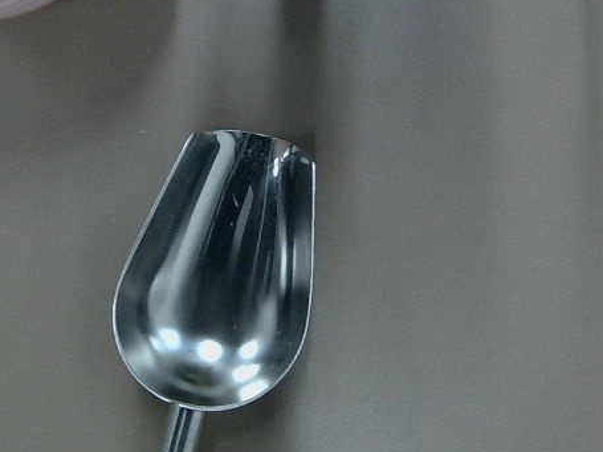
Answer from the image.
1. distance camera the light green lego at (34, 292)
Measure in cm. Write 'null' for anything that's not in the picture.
null
2. What's the distance from my viewpoint to the spot at (102, 406)? Measure in cm.
33.8
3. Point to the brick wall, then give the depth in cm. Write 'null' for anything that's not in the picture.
null
